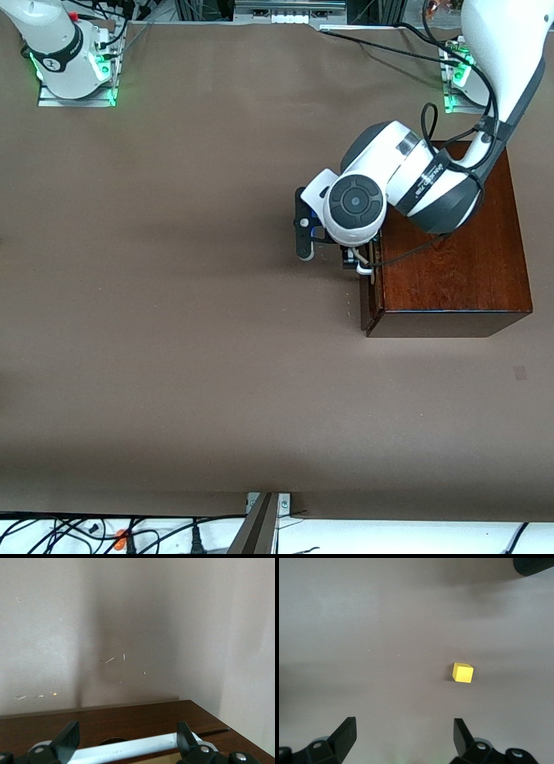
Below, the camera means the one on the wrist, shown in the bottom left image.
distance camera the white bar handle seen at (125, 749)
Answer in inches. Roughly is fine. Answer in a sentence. The distance between the camera and the white bar handle seen at (125, 749) comes out to 6 inches.
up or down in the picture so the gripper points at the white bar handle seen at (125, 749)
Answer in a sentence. Judging by the wrist camera, the tool tip reaches alignment with the white bar handle seen at (125, 749) by moving down.
